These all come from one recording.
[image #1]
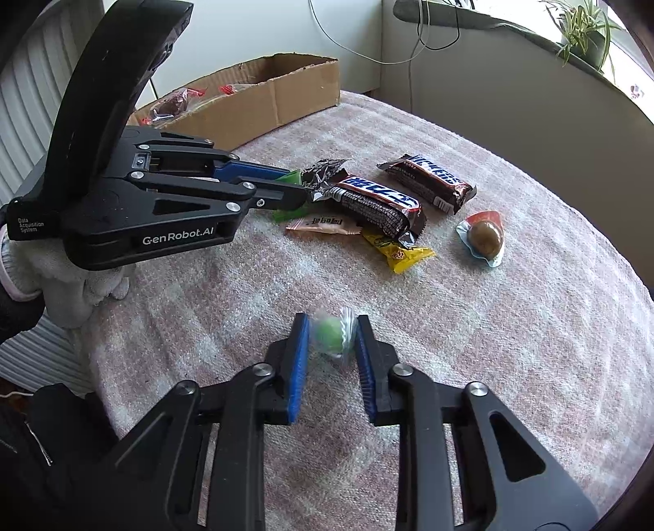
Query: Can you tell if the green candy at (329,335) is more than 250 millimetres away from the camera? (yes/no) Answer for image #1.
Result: No
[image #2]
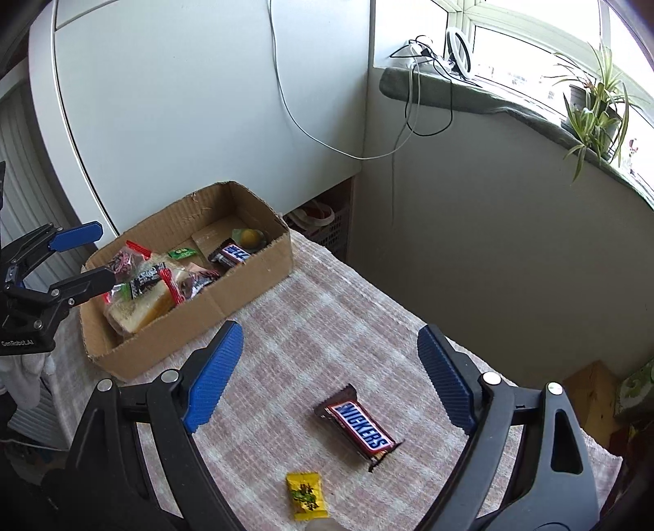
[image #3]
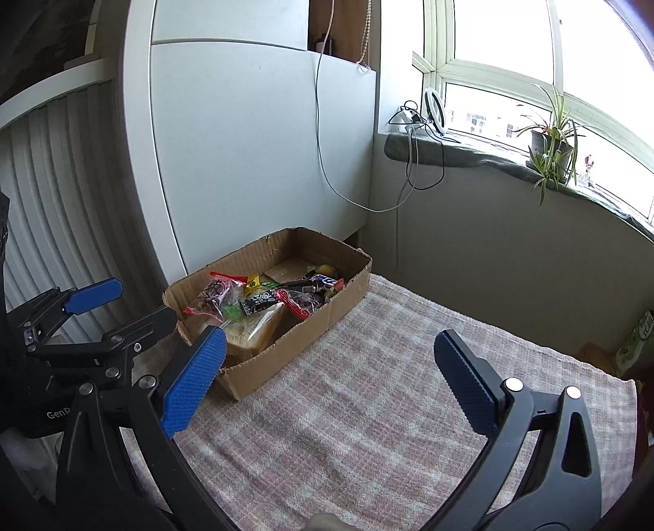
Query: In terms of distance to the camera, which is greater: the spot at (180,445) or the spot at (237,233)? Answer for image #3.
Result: The spot at (237,233)
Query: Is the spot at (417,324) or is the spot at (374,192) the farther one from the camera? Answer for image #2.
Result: The spot at (374,192)
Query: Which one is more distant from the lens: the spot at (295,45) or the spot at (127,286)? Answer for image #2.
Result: The spot at (295,45)
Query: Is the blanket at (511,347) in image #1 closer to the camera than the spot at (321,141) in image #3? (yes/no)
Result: Yes
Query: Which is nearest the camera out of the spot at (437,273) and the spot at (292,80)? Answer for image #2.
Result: The spot at (292,80)
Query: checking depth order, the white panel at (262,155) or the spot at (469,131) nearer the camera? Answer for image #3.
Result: The white panel at (262,155)
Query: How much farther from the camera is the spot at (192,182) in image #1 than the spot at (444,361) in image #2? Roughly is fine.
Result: 21 millimetres
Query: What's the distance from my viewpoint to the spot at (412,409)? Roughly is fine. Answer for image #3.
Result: About 227 millimetres
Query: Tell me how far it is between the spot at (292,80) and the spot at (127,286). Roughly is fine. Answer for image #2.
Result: About 430 millimetres
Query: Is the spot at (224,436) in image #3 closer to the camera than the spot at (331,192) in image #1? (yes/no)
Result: No
